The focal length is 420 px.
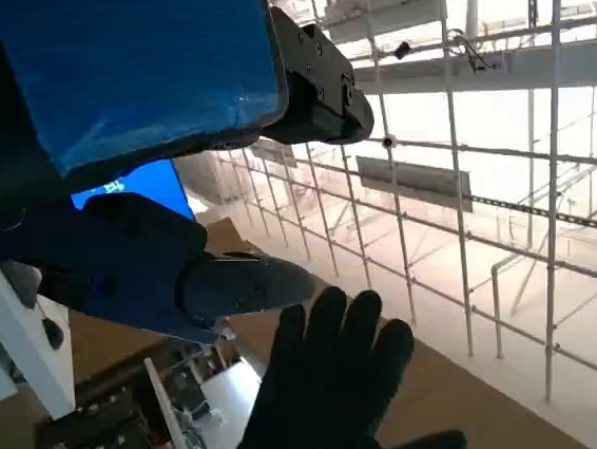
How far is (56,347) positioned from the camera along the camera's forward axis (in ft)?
3.341

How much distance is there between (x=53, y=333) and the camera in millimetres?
1021

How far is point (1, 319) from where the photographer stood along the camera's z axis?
82.0cm

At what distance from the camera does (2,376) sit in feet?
2.795

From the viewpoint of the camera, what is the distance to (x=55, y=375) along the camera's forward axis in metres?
0.914

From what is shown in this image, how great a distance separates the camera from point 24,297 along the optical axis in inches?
36.45
